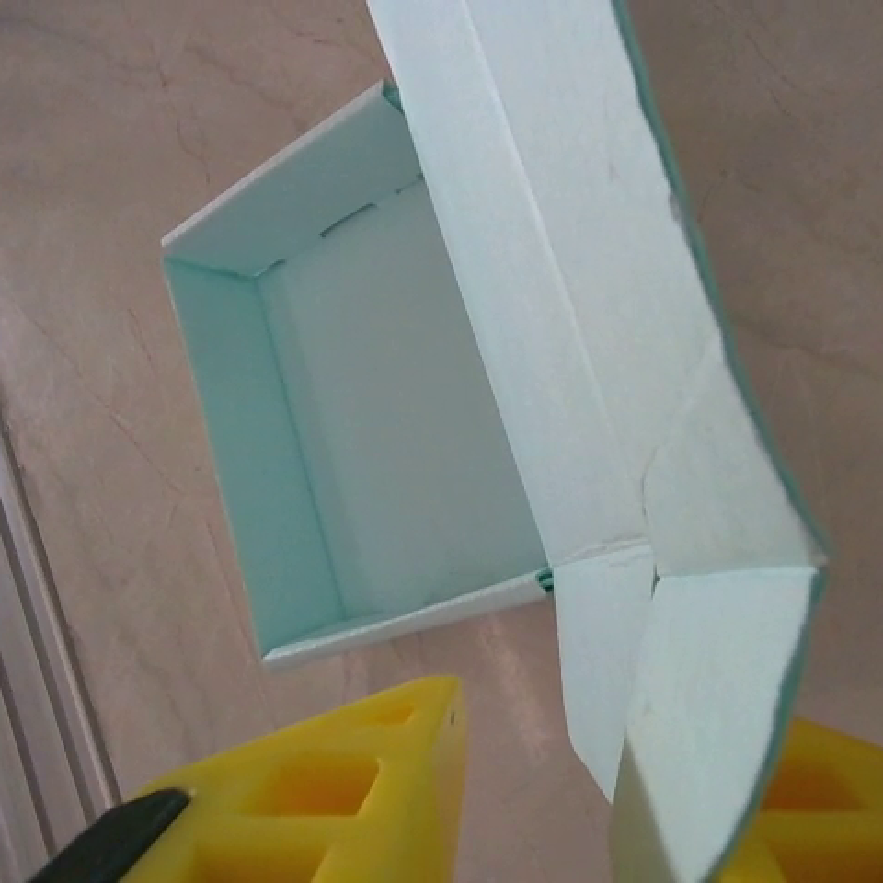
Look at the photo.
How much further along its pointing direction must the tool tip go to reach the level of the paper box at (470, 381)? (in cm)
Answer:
16.1 centimeters
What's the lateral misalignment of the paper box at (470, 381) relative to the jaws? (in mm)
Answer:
25 millimeters left
